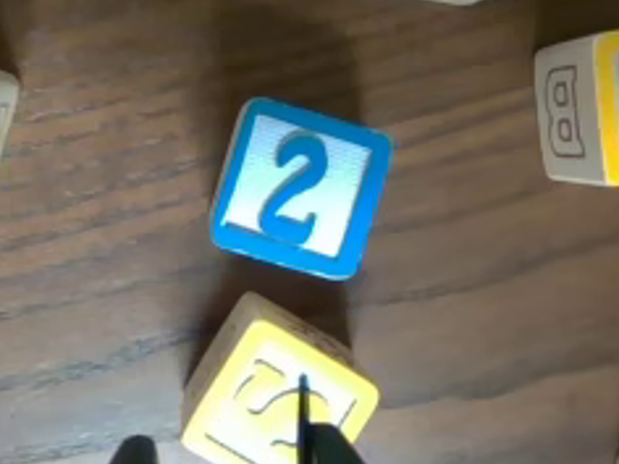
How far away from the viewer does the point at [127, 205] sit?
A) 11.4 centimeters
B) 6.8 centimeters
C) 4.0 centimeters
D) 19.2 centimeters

D

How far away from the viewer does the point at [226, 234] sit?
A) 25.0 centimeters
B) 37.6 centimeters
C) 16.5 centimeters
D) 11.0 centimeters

C

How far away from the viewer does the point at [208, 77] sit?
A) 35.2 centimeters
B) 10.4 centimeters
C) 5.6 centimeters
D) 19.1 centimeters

D

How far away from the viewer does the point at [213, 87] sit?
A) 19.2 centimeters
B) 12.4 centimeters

A

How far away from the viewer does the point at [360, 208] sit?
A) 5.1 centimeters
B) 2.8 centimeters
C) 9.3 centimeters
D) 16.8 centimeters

D

